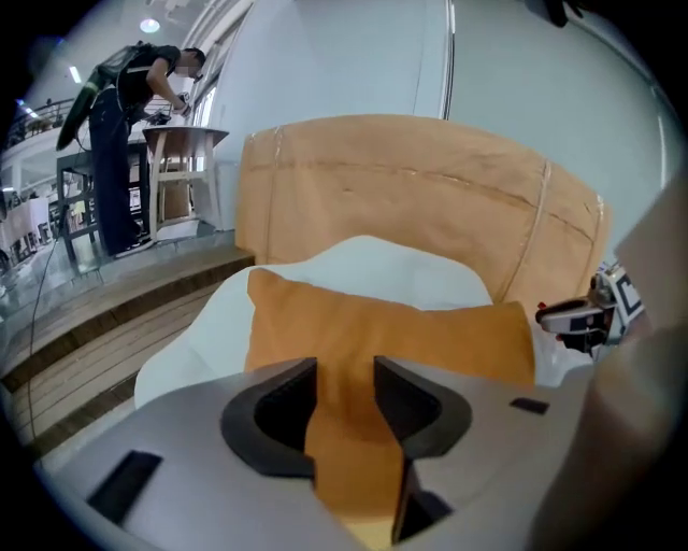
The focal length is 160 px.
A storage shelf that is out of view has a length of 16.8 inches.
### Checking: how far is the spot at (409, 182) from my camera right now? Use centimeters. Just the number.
53.8

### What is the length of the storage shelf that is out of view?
The storage shelf has a length of 16.8 inches.

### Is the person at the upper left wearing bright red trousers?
No, dark trousers.

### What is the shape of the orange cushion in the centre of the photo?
The orange cushion is roughly rectangular.

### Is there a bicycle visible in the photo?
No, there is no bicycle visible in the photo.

